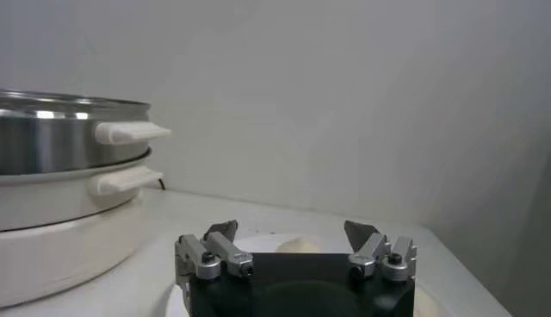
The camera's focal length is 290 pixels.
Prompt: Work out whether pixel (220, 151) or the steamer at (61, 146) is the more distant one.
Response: pixel (220, 151)

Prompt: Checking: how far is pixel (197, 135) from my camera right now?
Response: 0.683m

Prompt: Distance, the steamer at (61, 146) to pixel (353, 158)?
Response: 0.516m

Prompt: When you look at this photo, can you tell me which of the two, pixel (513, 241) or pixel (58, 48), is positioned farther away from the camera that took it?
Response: pixel (58, 48)

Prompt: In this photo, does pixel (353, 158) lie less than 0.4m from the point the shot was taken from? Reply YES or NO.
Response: NO

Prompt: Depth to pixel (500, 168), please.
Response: 0.581m

